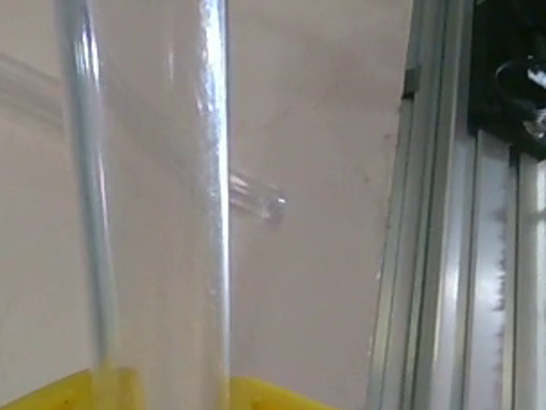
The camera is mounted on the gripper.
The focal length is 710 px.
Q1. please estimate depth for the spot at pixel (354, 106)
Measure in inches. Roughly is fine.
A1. ~13 inches

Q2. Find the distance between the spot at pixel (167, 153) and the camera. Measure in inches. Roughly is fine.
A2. ~9 inches

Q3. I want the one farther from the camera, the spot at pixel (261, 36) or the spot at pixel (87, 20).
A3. The spot at pixel (261, 36)

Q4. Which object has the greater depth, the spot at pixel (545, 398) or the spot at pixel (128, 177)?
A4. The spot at pixel (545, 398)

